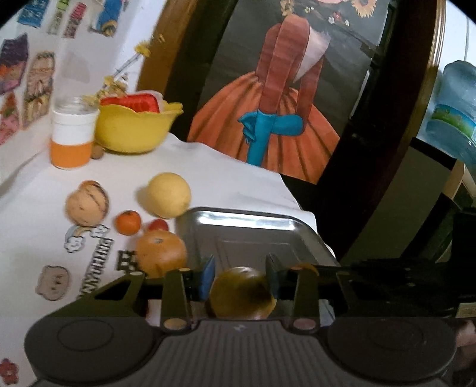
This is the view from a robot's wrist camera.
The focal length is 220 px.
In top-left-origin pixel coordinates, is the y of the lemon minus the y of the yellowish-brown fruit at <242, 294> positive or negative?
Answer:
Negative.
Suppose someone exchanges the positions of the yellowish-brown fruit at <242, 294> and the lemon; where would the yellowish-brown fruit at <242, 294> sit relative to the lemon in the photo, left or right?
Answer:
Left.
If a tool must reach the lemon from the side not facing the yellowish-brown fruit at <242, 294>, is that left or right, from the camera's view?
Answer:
Left.
